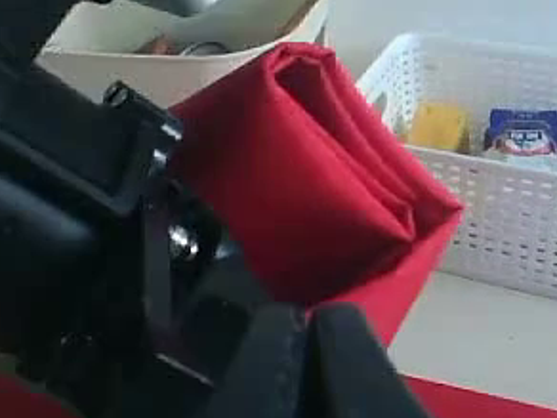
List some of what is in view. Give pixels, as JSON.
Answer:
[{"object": "red cloth", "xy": [325, 170]}]

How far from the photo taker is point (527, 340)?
52.6 centimetres

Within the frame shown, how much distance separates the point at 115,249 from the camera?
0.788ft

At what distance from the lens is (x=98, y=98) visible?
555 millimetres

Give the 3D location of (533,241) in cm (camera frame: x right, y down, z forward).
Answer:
(14.4, 1.8, 53.3)

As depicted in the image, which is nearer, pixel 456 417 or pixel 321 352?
pixel 321 352

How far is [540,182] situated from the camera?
19.90 inches

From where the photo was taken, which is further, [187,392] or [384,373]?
[187,392]

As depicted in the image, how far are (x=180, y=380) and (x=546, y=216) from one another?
1.153ft

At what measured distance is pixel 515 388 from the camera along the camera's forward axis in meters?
0.500

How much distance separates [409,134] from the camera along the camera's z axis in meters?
0.639

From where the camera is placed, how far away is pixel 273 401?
0.093m

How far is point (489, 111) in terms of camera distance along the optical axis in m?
0.651

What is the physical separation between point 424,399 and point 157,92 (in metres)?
0.224

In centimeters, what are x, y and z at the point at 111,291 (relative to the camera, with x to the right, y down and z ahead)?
(-4.1, 2.0, 23.5)

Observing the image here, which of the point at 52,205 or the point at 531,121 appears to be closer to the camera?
the point at 52,205
